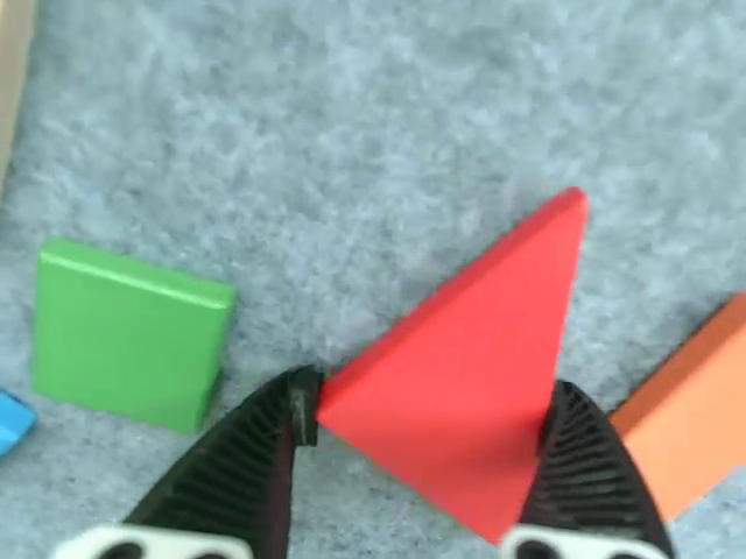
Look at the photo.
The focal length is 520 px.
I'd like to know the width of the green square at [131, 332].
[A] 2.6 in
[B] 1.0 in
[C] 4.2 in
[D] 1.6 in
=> D
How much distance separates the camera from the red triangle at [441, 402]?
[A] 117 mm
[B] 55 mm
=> A
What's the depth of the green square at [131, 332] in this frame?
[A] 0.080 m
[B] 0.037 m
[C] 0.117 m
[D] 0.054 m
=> C
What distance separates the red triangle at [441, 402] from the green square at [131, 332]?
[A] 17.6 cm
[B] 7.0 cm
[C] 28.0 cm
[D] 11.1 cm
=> B
